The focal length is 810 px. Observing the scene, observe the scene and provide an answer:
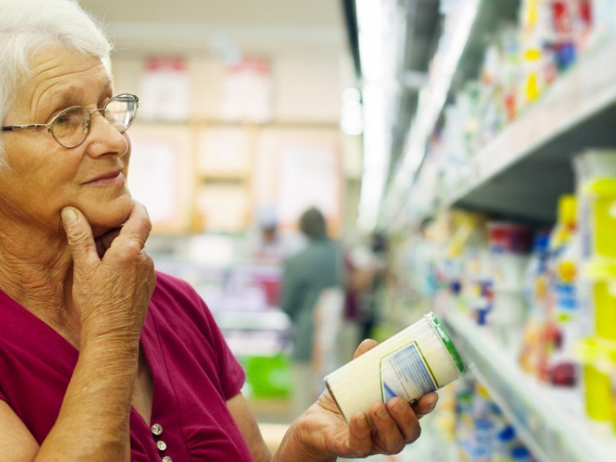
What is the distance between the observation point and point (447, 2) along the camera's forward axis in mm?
2365

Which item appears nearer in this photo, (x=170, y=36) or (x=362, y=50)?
(x=362, y=50)

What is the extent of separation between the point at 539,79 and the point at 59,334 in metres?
0.91

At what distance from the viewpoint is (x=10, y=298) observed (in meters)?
1.22

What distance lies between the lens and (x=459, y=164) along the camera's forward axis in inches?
90.8

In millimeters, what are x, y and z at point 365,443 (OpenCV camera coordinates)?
(79, 292, 1108)

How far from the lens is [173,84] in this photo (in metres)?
8.43

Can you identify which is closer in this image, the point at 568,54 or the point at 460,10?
the point at 568,54

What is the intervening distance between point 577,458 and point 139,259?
645mm

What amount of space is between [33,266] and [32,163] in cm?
17

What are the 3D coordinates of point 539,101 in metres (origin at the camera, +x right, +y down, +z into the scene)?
(0.31, -0.18, 1.09)

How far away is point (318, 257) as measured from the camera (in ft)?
19.4

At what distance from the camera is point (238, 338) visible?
6089mm

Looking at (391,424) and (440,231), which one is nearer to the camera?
(391,424)

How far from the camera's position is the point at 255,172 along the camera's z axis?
8.73m

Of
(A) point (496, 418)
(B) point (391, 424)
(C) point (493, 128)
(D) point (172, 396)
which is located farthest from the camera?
(A) point (496, 418)

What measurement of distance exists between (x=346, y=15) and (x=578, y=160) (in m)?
2.04

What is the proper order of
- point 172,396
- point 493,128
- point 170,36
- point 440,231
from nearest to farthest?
1. point 172,396
2. point 493,128
3. point 440,231
4. point 170,36

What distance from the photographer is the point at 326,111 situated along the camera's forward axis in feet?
29.2

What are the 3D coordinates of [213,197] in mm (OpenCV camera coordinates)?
(-982, -351, 8417)

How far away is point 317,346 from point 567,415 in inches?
180

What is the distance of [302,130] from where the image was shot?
8.64 metres

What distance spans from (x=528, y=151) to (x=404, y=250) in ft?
18.3
